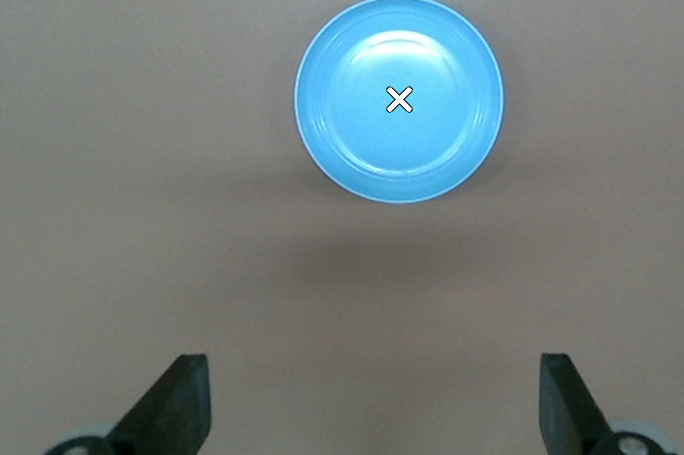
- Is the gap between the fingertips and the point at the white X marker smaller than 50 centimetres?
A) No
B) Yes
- B
